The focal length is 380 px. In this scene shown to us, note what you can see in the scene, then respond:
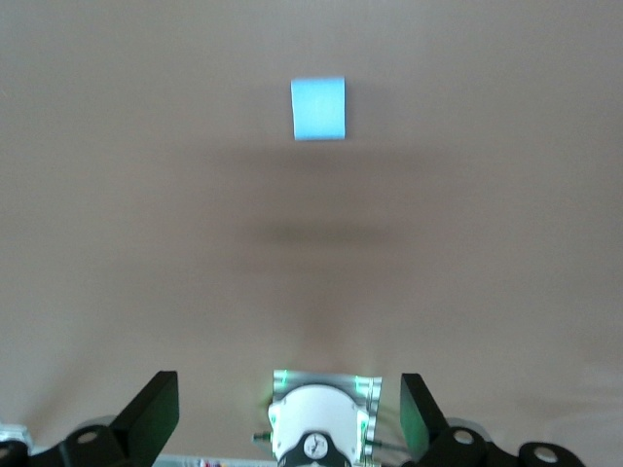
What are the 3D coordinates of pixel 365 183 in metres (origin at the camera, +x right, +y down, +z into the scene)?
(0.068, -0.073, 0.505)

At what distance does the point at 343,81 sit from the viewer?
0.45m

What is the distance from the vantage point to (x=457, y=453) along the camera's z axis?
0.10 m

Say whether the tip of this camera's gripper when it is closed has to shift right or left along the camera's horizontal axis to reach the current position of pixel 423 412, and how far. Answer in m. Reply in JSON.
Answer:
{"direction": "right", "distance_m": 0.045}

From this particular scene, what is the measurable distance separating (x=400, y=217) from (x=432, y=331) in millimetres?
208

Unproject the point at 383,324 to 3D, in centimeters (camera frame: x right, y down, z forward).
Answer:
(11.0, 13.9, 60.4)

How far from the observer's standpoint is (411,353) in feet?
2.06

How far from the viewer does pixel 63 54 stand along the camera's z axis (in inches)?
17.88

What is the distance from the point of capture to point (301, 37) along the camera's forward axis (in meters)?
0.43

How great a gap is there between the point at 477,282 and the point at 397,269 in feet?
0.40

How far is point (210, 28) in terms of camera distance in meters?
0.43

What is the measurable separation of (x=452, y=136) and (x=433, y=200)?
3.41 inches

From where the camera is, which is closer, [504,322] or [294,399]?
[504,322]

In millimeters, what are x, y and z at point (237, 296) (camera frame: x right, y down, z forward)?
(-122, 92, 594)

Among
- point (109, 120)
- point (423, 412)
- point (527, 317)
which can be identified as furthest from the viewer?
point (527, 317)

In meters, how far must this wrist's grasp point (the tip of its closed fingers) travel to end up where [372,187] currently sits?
0.38

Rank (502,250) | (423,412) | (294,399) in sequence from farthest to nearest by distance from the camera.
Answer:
1. (294,399)
2. (502,250)
3. (423,412)

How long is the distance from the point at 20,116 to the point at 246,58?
31.1 cm

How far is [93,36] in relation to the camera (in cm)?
44.4

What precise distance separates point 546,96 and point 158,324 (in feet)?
2.13

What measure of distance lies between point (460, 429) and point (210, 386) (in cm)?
66.2

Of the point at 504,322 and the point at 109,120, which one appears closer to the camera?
the point at 109,120

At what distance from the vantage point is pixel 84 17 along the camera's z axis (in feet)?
1.43

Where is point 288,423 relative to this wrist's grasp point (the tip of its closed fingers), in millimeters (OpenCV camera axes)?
(-33, 252, 470)

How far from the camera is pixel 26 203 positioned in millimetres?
544

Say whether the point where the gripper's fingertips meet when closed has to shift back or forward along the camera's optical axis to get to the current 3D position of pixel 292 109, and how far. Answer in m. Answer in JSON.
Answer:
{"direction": "forward", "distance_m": 0.303}

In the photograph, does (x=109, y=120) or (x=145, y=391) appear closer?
(x=145, y=391)
